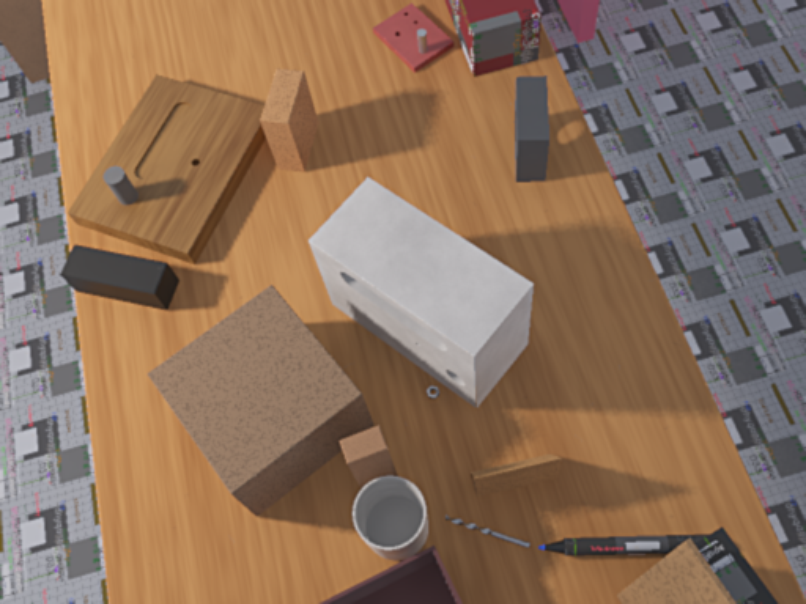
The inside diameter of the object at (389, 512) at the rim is 5 cm.
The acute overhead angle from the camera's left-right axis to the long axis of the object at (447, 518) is 20 deg.
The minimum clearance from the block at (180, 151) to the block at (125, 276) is 2 cm.
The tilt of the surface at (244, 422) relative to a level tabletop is 0 deg.
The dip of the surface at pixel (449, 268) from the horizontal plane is 0 deg.
